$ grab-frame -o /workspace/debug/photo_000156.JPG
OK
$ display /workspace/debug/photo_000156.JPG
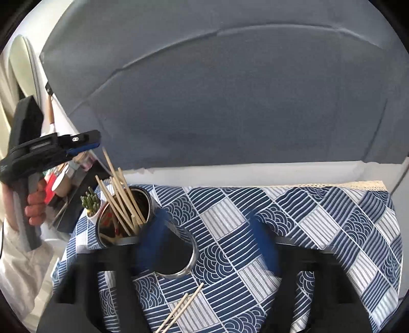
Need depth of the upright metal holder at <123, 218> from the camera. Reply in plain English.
Approximately 20.5 cm.
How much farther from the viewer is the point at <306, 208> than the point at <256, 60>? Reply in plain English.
Roughly 6.6 cm farther from the camera.
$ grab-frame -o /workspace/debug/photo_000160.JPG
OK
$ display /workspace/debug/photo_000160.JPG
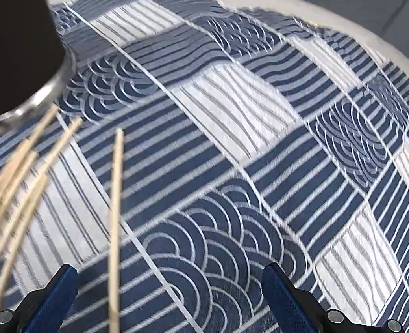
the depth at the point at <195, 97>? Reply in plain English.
I'd say 17.2 cm.
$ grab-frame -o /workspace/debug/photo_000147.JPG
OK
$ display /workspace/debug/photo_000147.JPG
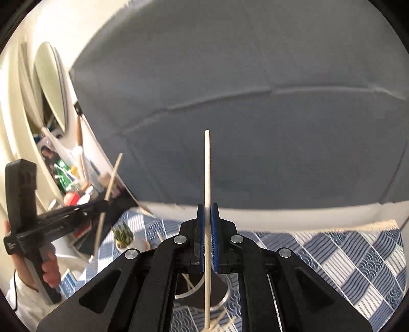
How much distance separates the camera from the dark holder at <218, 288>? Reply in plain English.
21.3 cm from the camera.
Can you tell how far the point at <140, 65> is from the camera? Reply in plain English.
26.3 cm from the camera.
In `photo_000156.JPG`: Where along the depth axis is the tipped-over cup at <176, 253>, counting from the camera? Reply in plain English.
22.5 cm.
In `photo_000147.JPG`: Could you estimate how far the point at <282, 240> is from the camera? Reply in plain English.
Approximately 31.9 cm.
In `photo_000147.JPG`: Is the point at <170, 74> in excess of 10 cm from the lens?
Yes.
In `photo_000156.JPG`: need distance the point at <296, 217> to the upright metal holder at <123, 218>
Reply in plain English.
Around 31.2 cm, point to point.
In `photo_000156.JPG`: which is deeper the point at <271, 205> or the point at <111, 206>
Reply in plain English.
My answer is the point at <271, 205>.
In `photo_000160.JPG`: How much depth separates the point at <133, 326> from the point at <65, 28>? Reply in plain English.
10.9 cm behind.
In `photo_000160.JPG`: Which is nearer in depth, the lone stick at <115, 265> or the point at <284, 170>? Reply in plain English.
The lone stick at <115, 265> is closer to the camera.
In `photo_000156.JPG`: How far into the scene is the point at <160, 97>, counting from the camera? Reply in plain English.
The point at <160, 97> sits about 30.0 cm away.
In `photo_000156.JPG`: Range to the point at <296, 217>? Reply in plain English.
Depth: 26.6 cm.
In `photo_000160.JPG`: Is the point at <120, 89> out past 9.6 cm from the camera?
Yes.
